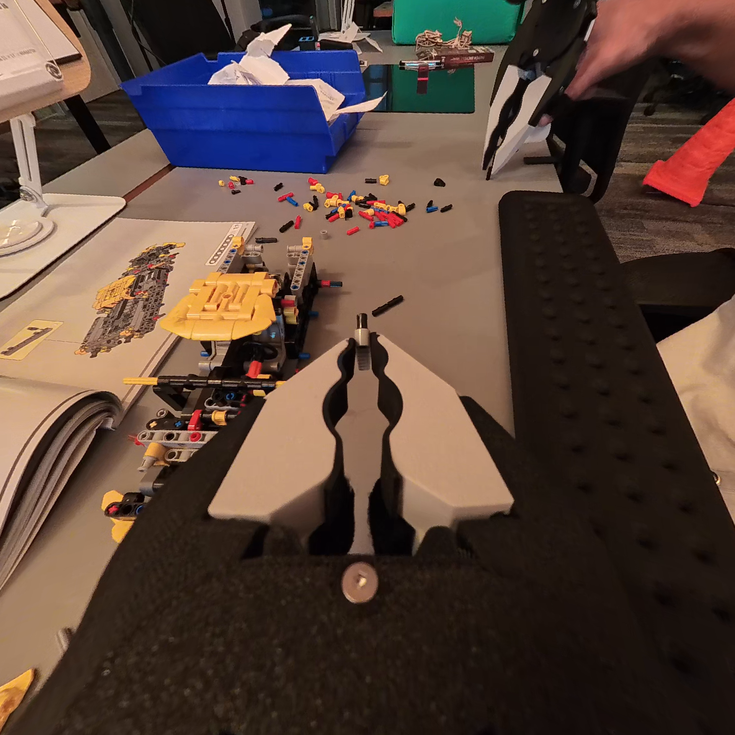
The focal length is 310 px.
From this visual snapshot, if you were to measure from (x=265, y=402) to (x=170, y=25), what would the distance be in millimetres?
1509

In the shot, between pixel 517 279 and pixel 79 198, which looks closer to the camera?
pixel 517 279

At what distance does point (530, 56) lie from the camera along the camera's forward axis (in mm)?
338

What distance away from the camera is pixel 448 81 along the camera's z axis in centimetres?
74.1

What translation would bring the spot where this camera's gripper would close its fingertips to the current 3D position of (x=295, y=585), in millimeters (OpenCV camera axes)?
(-11, 49, -103)

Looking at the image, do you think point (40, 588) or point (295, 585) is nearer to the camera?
point (295, 585)

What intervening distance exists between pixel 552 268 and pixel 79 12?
487.1cm

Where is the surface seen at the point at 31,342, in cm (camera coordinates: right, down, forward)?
(-29.3, -2.2, 26.9)

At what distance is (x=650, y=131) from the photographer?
2.263 metres

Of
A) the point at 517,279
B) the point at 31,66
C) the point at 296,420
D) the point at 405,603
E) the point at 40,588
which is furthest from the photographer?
the point at 31,66

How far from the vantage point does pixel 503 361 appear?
24.0 centimetres

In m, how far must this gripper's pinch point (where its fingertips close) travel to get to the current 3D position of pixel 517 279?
0.188

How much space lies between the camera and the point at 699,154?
5.078ft

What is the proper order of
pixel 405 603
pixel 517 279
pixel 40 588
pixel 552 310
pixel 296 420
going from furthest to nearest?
pixel 517 279 > pixel 552 310 > pixel 40 588 > pixel 296 420 > pixel 405 603

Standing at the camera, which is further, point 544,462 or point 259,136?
point 259,136

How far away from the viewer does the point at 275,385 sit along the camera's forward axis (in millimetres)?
189

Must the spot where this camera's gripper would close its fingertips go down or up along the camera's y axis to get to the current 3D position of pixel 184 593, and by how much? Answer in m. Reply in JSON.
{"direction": "down", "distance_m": 0.050}

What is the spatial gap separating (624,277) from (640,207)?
2026 millimetres

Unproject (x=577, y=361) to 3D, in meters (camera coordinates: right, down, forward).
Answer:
(0.145, -0.004, 0.212)

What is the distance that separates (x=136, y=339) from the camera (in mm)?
267

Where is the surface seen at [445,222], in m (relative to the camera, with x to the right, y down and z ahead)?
(0.092, -0.171, 0.364)

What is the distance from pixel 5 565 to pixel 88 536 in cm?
3.8

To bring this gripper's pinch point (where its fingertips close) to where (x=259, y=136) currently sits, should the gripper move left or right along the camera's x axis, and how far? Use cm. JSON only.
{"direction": "left", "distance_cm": 15.1}

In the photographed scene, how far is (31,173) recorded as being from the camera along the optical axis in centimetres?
38.1

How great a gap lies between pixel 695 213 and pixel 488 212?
6.823 ft

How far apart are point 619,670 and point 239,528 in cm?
6.3

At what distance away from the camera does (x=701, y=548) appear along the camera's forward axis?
0.145 metres
